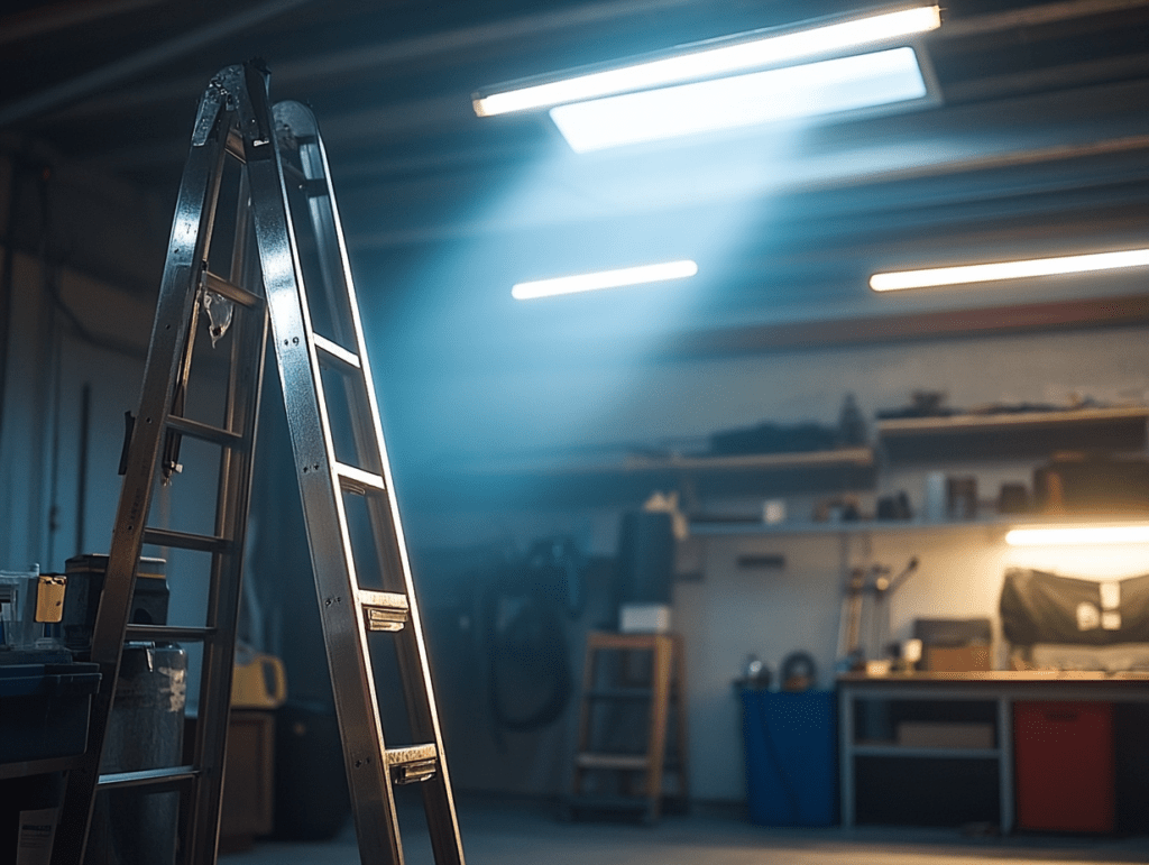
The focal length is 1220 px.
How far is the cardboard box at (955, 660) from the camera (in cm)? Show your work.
Endpoints: (920, 659), (990, 659)
Actual span ≈ 37.6 cm
Span in the image = 990 - 920 = 70 px
Depth = focal length × actual span / span in the image = 1220 × 37.6 / 70 = 655.3 cm
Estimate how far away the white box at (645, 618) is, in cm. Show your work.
Endpoints: (619, 618), (671, 618)
Actual span ≈ 30.4 cm
Span in the image = 671 - 619 = 52 px
Depth = focal length × actual span / span in the image = 1220 × 30.4 / 52 = 713.2 cm
